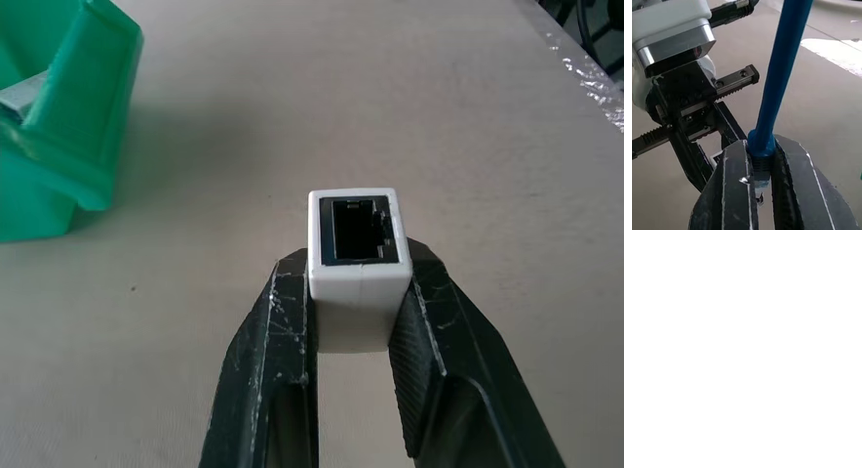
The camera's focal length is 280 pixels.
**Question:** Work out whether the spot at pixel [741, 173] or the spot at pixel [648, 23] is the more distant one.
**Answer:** the spot at pixel [648, 23]

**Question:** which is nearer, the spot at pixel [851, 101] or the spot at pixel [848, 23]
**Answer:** the spot at pixel [851, 101]

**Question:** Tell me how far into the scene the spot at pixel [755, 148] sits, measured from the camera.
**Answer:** 87 mm

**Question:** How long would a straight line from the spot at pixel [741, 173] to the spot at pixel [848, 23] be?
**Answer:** 371 mm

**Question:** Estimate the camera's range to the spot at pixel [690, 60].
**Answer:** 174 mm

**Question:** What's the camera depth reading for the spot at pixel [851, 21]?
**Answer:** 391 mm

